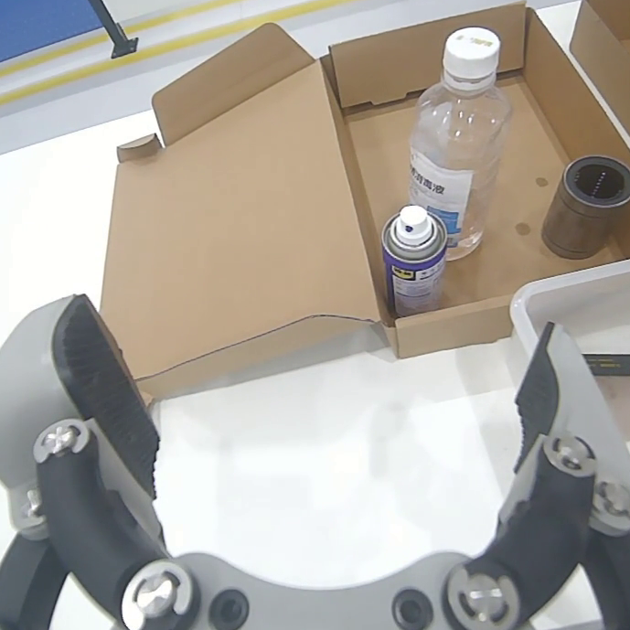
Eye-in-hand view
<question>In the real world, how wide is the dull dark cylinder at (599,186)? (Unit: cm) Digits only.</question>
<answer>4.9</answer>
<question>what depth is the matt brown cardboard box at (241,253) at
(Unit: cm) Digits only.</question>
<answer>38.3</answer>
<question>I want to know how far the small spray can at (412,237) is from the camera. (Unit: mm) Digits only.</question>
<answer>281</answer>
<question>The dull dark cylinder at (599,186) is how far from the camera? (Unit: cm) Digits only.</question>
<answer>33.3</answer>
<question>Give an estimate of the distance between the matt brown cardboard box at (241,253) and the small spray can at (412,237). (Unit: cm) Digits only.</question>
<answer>16.3</answer>
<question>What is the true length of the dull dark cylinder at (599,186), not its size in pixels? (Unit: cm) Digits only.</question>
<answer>8.1</answer>
